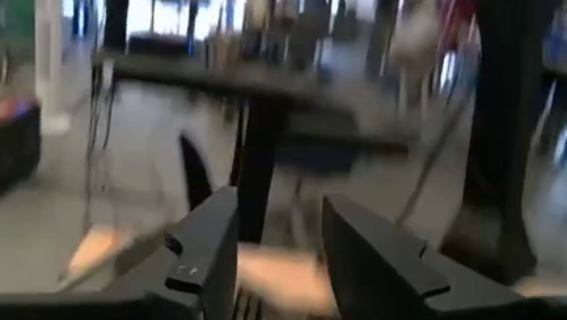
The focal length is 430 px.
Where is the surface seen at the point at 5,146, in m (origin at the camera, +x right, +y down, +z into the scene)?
(-1.384, -0.067, 2.003)

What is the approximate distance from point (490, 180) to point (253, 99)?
573 mm

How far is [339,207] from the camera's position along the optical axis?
0.315 ft

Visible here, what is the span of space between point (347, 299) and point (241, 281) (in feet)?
1.325

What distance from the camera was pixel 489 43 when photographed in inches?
14.43

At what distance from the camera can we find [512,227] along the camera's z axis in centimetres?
37.7

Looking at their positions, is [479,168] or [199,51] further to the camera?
[199,51]

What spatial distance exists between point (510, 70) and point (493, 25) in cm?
4.0

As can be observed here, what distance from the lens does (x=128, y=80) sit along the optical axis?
843 mm

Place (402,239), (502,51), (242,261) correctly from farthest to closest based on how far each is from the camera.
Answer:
(242,261) > (502,51) > (402,239)

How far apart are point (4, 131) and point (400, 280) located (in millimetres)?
2371

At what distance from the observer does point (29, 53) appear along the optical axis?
337.4 centimetres

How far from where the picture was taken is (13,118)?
2.019 m

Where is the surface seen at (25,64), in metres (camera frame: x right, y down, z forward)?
(-2.205, -0.809, 3.413)

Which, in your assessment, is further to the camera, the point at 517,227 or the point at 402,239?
the point at 517,227

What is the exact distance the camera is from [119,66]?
83.1cm

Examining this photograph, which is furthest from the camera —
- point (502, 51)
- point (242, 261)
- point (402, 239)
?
point (242, 261)

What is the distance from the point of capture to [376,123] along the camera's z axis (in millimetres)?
1017

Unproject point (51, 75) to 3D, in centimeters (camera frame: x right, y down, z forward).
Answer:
(-162.3, -59.0, 281.7)

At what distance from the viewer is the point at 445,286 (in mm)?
63

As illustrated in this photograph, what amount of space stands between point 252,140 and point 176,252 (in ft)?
2.910

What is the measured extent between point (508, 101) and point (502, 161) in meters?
0.052

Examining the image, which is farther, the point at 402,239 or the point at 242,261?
the point at 242,261
